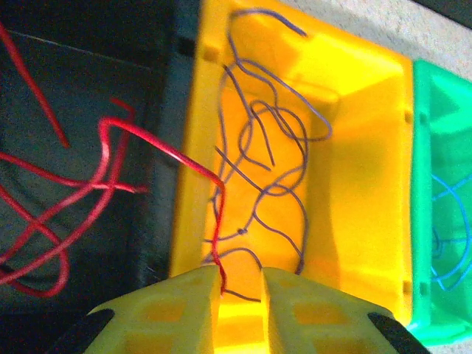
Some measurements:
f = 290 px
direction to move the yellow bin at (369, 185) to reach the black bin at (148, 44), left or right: left
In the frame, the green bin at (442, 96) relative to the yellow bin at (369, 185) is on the right.
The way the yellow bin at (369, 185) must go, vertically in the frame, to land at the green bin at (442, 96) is up.
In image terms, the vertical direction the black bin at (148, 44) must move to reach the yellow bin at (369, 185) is down.
